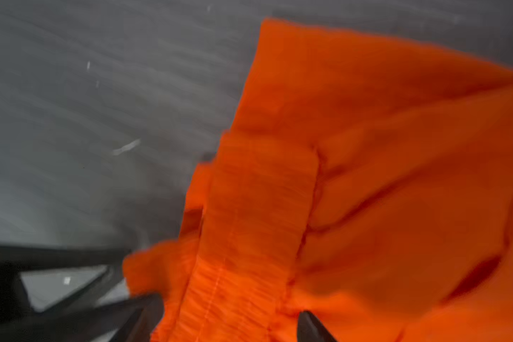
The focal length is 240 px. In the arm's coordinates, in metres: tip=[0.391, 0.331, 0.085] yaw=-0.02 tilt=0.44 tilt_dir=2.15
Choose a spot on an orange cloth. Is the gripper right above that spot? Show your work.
Orange cloth: at (384, 200)
Going straight down, the gripper lands at: (238, 276)
Offset right in the picture ≈ 0.069 m
Offset up in the picture ≈ 0.040 m
Picture right, in the arm's axes = (cos(yaw), sin(yaw)) = (cos(-0.02), sin(-0.02)) = (1.000, -0.020)
Picture up, in the arm's axes = (-sin(yaw), cos(yaw)) = (0.020, 1.000)
Move = offset right * picture right + offset up * picture up = 0.069 * (1.000, -0.020) + 0.040 * (0.020, 1.000) = (0.070, 0.039) m
New position = tip + move = (0.391, 0.331) + (0.070, 0.039) = (0.461, 0.370) m
Length of the move = sqrt(0.070^2 + 0.039^2) = 0.080 m
Lined up (within 0.02 m)? 0.080 >= 0.02, so no
